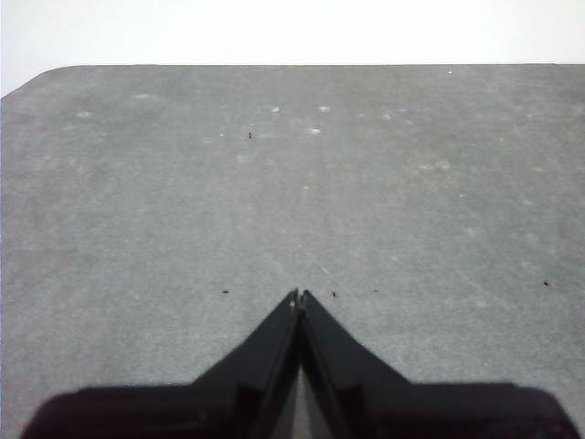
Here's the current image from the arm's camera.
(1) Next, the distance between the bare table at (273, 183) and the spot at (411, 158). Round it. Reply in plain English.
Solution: Between the bare table at (273, 183) and the spot at (411, 158), the distance is 15 centimetres.
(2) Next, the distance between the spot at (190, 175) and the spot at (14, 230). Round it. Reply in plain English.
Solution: Between the spot at (190, 175) and the spot at (14, 230), the distance is 15 centimetres.
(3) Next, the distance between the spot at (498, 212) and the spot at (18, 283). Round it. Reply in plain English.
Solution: Between the spot at (498, 212) and the spot at (18, 283), the distance is 38 centimetres.
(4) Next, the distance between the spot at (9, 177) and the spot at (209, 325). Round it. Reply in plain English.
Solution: Between the spot at (9, 177) and the spot at (209, 325), the distance is 28 centimetres.
